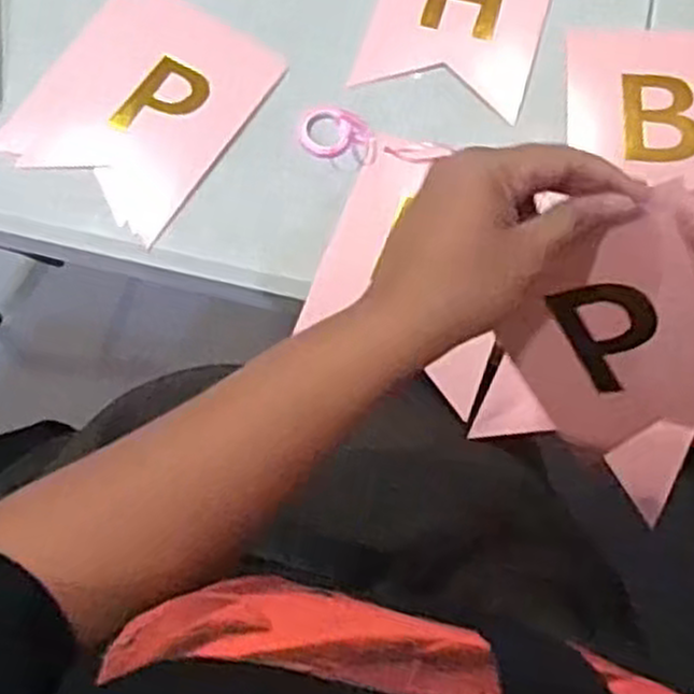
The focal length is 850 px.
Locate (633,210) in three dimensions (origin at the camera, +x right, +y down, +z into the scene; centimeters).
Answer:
(12.3, -5.9, 35.8)

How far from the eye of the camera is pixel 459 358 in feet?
1.75

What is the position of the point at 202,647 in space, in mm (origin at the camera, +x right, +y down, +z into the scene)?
(-43, 88, 266)

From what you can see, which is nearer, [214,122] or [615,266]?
[615,266]

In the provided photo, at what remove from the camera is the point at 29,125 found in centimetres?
58.4

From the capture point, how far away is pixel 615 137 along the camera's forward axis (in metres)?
0.56

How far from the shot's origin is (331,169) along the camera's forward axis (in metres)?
0.57

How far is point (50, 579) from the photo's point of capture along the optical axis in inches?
12.55

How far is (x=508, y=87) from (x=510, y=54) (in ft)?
0.09

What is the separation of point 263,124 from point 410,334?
0.946 feet

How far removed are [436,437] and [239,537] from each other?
0.21m

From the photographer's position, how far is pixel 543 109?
0.57m

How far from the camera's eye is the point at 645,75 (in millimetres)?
564

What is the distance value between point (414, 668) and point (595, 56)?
0.46m

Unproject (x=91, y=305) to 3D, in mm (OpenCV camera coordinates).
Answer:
(-391, -69, 1300)

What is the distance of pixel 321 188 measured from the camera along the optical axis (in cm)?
57.1

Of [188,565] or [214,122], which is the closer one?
[188,565]

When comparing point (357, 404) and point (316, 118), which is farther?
point (316, 118)

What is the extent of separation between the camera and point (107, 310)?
1.31 meters

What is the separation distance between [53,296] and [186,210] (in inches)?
31.48

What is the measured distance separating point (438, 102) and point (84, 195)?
9.97 inches

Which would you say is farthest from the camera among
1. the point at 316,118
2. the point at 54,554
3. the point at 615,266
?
the point at 316,118

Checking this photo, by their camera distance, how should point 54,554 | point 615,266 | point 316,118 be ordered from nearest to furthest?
1. point 54,554
2. point 615,266
3. point 316,118
